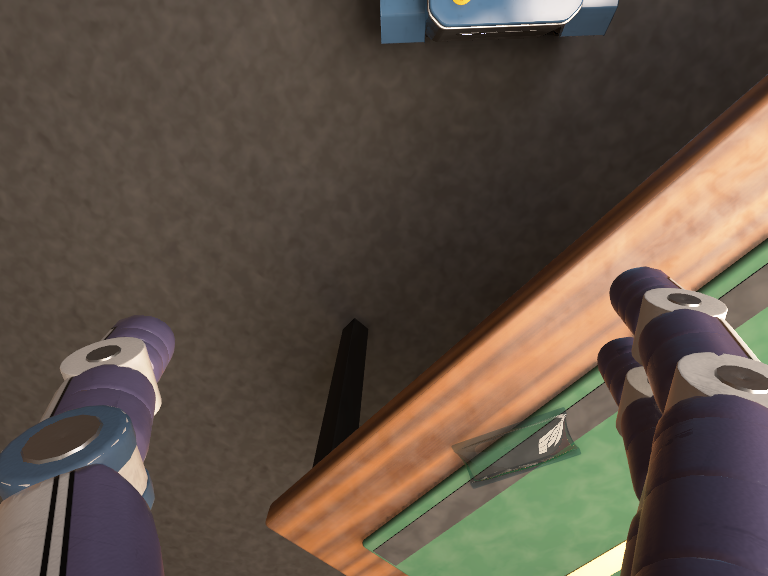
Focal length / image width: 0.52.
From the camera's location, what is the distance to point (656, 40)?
3.602 ft

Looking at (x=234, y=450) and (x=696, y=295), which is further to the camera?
(x=234, y=450)

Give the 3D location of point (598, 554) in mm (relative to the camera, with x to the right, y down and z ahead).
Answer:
(384, 477, 739)

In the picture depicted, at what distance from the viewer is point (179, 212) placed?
1286mm

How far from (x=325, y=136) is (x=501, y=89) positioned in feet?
1.676

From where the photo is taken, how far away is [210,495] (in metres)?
1.741

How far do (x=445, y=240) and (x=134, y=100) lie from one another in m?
0.987

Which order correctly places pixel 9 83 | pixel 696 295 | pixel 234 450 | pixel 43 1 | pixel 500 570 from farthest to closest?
pixel 234 450
pixel 9 83
pixel 43 1
pixel 500 570
pixel 696 295

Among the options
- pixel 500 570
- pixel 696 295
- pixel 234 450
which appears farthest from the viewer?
pixel 234 450

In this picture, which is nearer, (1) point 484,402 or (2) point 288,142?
(1) point 484,402

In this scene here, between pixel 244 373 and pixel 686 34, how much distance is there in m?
1.689

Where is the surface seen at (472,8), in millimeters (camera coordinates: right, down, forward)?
(182, -576, 851)

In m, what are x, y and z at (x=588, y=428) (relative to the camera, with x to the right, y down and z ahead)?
(0.312, 0.214, 0.630)

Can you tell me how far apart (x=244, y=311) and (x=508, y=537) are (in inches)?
41.04

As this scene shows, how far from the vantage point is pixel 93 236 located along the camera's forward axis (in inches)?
51.92

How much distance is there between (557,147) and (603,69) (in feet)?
0.728

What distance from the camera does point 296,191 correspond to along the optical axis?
1258 mm

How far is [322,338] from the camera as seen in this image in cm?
145.0

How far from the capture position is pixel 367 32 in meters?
1.098

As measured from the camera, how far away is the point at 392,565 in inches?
29.80

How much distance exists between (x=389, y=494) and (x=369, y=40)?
1.092 metres

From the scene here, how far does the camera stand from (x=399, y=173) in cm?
123.5

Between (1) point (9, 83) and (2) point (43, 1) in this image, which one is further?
(1) point (9, 83)
